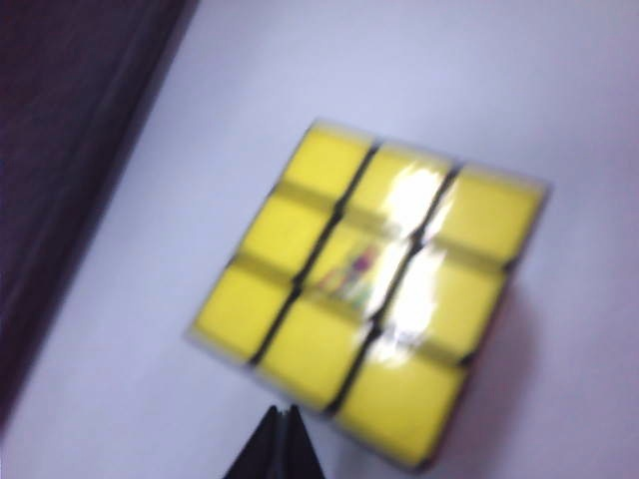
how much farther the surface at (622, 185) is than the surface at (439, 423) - 6.3 cm
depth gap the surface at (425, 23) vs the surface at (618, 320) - 6.3 cm
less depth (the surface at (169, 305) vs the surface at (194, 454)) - the surface at (194, 454)
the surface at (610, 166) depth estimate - 14.8 cm
